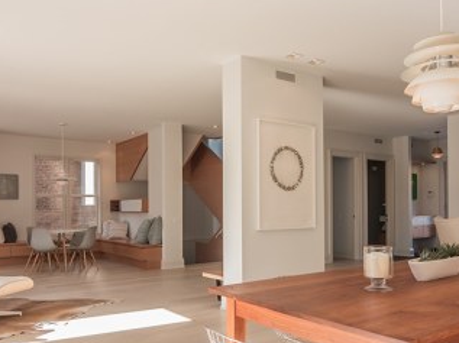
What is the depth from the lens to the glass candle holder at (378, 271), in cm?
214.1
